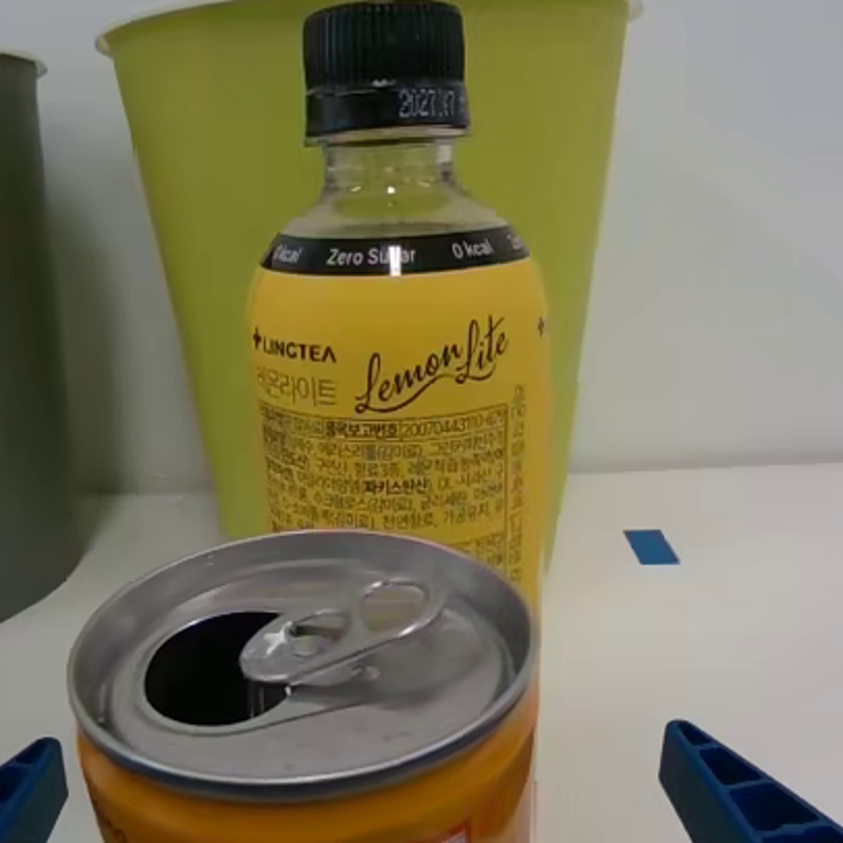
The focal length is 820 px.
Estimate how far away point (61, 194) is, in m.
0.424
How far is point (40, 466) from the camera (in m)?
0.367
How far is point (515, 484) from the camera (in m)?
0.161
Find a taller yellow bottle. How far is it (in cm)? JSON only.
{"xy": [397, 345], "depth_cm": 14.1}
